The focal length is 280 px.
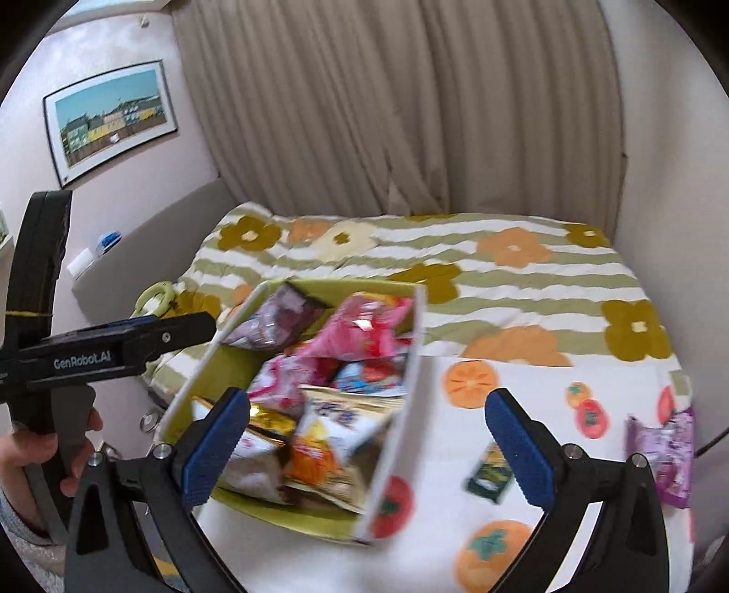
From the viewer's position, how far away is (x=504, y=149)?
1.026 meters

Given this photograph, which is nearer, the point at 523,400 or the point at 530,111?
the point at 523,400

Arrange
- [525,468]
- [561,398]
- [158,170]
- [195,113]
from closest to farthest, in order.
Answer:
[525,468] < [561,398] < [158,170] < [195,113]

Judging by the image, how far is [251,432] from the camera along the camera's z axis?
0.741 ft

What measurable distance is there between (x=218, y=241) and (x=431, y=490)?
50.50 inches

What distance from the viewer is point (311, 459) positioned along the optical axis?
0.229m

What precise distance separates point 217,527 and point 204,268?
1059mm

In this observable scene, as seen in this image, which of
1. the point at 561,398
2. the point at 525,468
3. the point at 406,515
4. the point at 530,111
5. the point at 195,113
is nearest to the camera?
the point at 525,468

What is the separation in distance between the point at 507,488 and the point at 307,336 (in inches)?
13.14

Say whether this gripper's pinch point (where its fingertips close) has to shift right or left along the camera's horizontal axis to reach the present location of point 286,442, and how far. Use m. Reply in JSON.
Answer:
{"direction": "left", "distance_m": 0.076}

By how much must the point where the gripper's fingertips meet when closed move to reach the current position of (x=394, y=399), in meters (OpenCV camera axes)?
(0.029, 0.048, 0.131)

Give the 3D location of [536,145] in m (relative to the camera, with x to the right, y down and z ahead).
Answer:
(0.822, -0.790, 0.963)

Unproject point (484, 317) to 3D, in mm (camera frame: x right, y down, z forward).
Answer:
(324, 16, 703)

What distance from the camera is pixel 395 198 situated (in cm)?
130.3

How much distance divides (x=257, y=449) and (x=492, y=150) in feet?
4.575

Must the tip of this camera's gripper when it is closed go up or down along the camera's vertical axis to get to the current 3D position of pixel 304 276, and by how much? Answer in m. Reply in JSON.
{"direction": "up", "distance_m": 0.170}

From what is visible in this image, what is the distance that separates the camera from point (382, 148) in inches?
45.96

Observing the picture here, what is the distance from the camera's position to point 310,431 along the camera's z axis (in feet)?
0.803

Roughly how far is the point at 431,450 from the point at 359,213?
1.367 meters

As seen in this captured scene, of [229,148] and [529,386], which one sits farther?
[229,148]

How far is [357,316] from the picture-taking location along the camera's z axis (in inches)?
12.64

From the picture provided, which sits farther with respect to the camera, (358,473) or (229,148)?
(229,148)

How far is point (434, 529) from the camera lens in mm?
235

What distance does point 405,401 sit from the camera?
9.72 inches

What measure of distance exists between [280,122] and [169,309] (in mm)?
1081

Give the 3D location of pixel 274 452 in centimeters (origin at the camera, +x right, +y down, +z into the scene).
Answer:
(-8.2, 12.9, 22.3)

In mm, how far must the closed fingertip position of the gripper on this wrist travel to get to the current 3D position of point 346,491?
154
